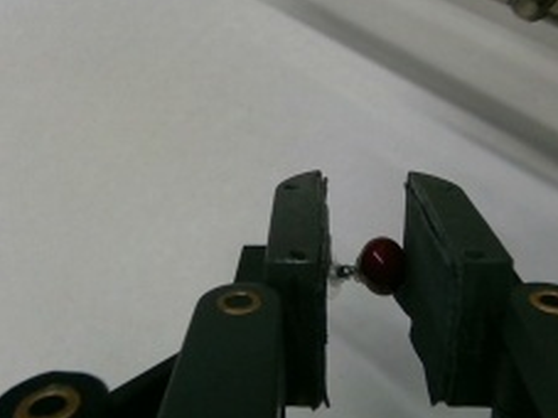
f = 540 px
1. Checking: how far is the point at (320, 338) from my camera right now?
around 7.6 centimetres
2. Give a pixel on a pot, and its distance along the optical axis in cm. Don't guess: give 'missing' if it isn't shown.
missing
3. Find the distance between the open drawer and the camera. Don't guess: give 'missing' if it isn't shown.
missing
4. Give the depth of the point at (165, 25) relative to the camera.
around 20.0 centimetres
